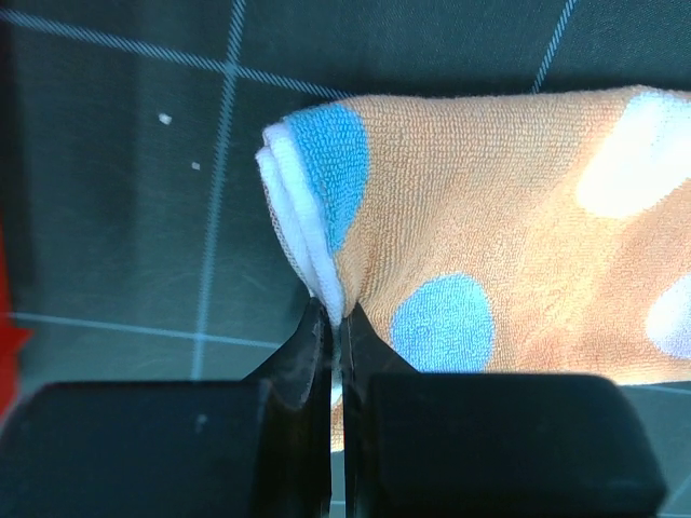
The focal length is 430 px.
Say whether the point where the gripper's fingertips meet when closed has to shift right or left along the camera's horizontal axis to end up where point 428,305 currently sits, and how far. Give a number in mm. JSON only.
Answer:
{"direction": "right", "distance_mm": 34}

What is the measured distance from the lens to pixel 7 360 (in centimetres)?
15.9

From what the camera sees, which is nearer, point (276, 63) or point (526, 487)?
point (526, 487)

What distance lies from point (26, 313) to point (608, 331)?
0.24 metres

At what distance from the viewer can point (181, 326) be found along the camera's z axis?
17.9 cm

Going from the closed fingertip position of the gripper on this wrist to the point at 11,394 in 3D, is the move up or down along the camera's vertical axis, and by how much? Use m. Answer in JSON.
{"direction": "down", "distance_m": 0.036}

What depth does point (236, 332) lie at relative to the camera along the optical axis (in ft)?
0.60

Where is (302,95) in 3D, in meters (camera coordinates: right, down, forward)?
(-0.015, -0.056, 0.143)

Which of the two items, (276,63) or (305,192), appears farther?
(276,63)

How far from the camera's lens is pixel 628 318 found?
0.18 m

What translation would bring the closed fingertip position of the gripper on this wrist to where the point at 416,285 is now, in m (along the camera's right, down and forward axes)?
(0.029, -0.009, 0.006)

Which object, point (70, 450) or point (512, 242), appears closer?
point (70, 450)

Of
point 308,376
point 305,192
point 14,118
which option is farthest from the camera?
point 14,118

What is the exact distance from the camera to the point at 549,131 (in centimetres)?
13.1

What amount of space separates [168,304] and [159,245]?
1.05 inches

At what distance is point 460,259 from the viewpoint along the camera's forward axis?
0.15 meters

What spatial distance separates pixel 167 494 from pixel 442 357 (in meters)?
0.15

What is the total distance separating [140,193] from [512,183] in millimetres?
129

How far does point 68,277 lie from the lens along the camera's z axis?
16.3cm

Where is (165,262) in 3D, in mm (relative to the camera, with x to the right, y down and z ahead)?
(-71, 1, 165)

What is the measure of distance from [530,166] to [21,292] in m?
0.19

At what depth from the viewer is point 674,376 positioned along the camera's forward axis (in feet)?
0.64

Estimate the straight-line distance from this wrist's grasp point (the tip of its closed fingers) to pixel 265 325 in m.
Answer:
0.05

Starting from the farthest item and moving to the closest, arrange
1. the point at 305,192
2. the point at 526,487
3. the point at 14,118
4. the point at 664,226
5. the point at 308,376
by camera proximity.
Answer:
the point at 664,226, the point at 14,118, the point at 305,192, the point at 308,376, the point at 526,487

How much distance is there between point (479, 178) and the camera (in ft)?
0.44

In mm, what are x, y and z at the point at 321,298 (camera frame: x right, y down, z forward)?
(-8, 11, 130)
